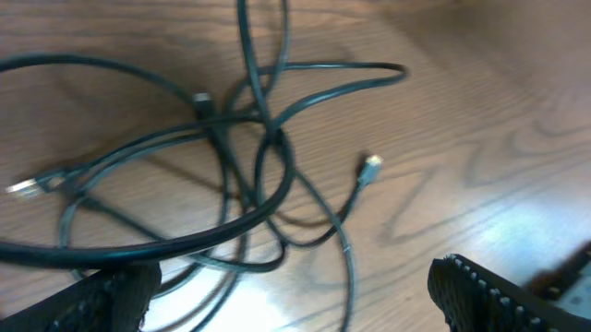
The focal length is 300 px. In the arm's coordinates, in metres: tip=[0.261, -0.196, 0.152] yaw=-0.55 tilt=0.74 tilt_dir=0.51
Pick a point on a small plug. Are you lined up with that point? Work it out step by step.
Small plug: at (372, 166)
Where the gripper would land, going straight down: (214, 238)
Gap right in the picture ~ 0.149 m
Gap up in the picture ~ 0.069 m
Picture right, in the arm's axes = (cos(yaw), sin(yaw)) = (cos(-0.55), sin(-0.55)) = (0.853, -0.523)
Picture up, in the arm's axes = (-sin(yaw), cos(yaw)) = (0.523, 0.853)
Move = gap right * picture right + gap up * picture up = 0.149 * (0.853, -0.523) + 0.069 * (0.523, 0.853) = (0.163, -0.019) m
Target = tip + move = (0.261, -0.196) + (0.163, -0.019) = (0.424, -0.215) m
Distance to move = sqrt(0.163**2 + (-0.019)**2) = 0.164 m
Lined up (within 0.02 m)? 0.164 >= 0.02, so no
